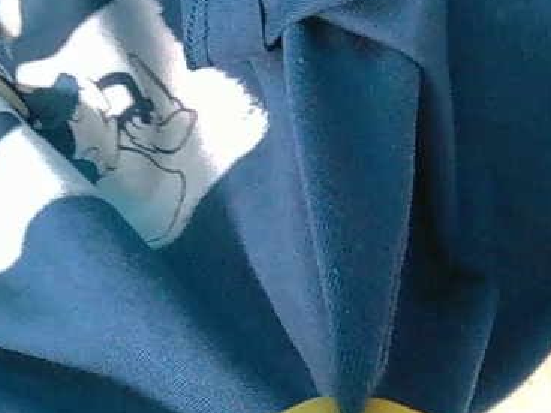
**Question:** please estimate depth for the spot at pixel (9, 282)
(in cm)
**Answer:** Approx. 19.8 cm.

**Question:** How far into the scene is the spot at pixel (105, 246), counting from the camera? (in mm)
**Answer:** Approx. 185 mm.

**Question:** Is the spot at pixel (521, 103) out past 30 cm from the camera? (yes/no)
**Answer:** No.

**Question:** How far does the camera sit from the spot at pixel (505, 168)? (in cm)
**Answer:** Approx. 19.1 cm.

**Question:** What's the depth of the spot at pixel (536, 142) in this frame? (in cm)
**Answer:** Approx. 18.9 cm.

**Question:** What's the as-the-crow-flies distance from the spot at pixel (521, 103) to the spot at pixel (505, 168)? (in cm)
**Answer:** Approx. 2.4 cm.

